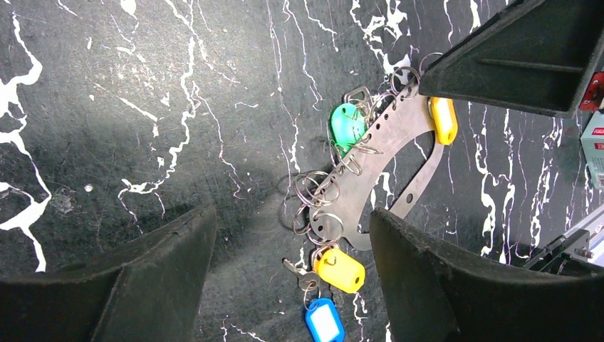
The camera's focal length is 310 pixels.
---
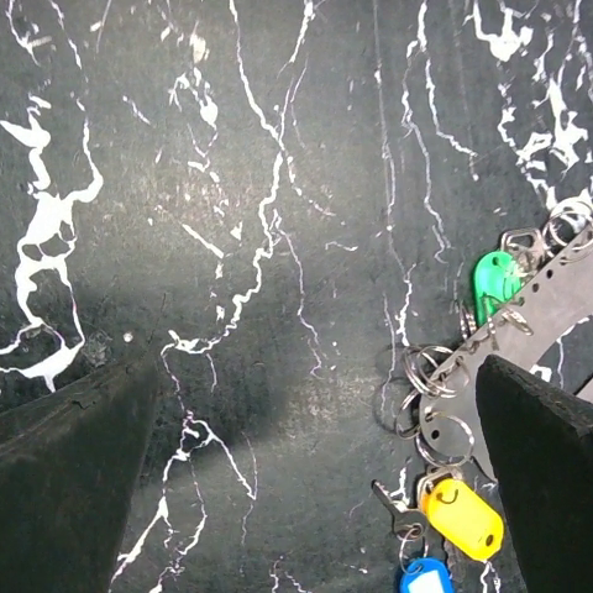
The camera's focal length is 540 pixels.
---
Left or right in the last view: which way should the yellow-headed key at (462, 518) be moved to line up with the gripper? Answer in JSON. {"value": "left"}
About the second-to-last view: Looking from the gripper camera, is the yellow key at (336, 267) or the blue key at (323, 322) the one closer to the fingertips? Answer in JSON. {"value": "yellow key"}
